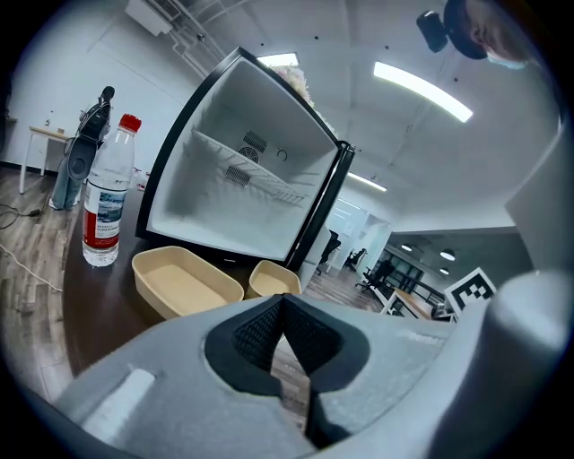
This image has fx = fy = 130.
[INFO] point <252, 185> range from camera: 51.3 cm.
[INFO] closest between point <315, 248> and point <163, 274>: Point <163, 274>.
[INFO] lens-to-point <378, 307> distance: 267.3 cm.
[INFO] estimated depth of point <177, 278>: 20.4 cm.
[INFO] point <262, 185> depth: 53.4 cm.
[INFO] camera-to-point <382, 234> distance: 416.3 cm.
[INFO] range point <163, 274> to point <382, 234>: 542.2 cm.
